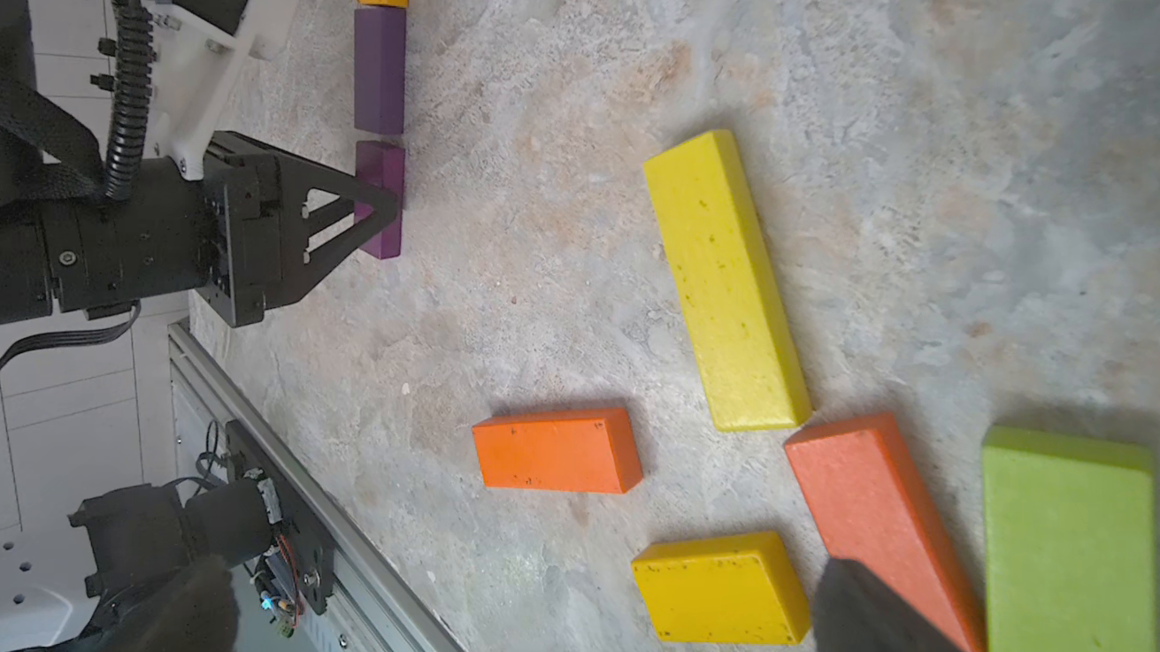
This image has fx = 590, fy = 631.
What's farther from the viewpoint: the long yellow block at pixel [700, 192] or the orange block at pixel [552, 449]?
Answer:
the orange block
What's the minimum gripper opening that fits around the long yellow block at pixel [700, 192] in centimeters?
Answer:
~3.1 cm
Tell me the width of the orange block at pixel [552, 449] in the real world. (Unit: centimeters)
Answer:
~3.3 cm
